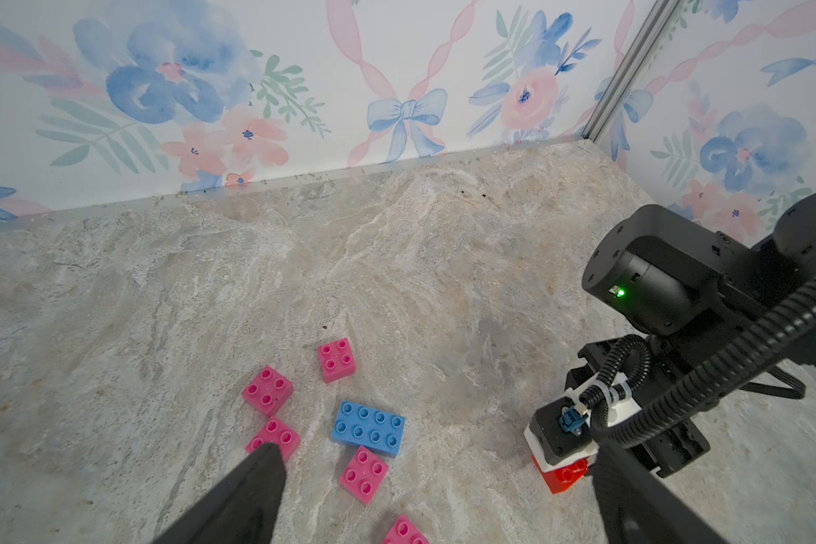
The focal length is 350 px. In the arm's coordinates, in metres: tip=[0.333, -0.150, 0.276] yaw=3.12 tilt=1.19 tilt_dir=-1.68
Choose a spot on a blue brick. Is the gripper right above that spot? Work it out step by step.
Blue brick: at (368, 428)
Going straight down, the gripper lands at: (371, 539)
Offset right in the image ≈ -0.014 m
Offset up in the image ≈ 0.077 m
Image right, in the arm's axes = (cos(yaw), sin(yaw)) = (cos(3.12), sin(3.12)) = (-1.000, 0.022)
Image up, in the arm's axes = (-sin(yaw), cos(yaw)) = (-0.022, -1.000)
Move = offset right · image right + offset up · image up = -0.014 · (-1.000, 0.022) + 0.077 · (-0.022, -1.000) = (0.012, -0.077) m
Target = tip + move = (0.333, -0.150) + (0.012, -0.077) = (0.345, -0.227) m
Distance to move = √(0.012² + (-0.077)²) = 0.078 m
Lined up (within 0.02 m)? 0.078 ≥ 0.02, so no
